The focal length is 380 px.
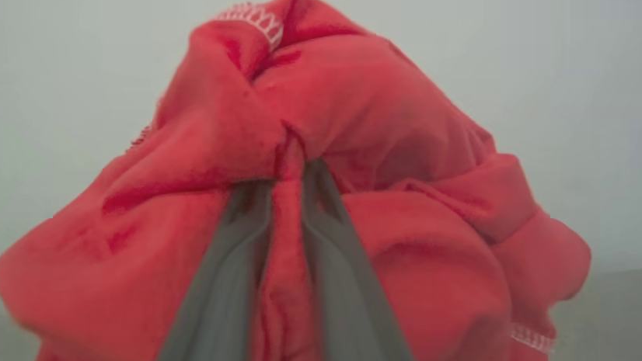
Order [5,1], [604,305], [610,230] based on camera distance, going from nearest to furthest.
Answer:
1. [5,1]
2. [604,305]
3. [610,230]

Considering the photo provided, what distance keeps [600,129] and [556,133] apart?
80 millimetres

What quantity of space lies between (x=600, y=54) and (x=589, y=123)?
105 mm

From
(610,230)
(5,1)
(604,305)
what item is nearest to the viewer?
(5,1)

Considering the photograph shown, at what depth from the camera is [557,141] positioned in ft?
1.96

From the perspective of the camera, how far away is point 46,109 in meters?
0.44

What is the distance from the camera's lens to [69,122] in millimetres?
451

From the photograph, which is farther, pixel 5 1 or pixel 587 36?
pixel 587 36

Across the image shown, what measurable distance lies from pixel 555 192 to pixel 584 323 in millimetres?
256

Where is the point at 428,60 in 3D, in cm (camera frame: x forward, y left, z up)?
(50.1, -14.2, 16.0)

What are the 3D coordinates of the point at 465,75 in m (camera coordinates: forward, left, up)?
(0.521, -0.197, 0.144)

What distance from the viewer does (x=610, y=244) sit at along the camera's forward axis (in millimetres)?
710

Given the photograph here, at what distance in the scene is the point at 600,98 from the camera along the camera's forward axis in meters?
0.58

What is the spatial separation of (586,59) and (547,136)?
0.401 ft

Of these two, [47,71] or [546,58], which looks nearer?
[47,71]

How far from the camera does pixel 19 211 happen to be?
1.602 feet

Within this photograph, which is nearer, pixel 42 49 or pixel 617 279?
pixel 42 49

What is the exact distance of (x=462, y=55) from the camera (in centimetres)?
50.8

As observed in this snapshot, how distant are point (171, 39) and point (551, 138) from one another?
0.56 m

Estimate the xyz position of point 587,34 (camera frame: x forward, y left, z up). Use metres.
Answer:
(0.531, -0.377, 0.206)

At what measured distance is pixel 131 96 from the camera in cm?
45.1

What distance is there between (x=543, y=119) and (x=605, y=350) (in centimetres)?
31.5

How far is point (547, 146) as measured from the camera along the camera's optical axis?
0.60 metres
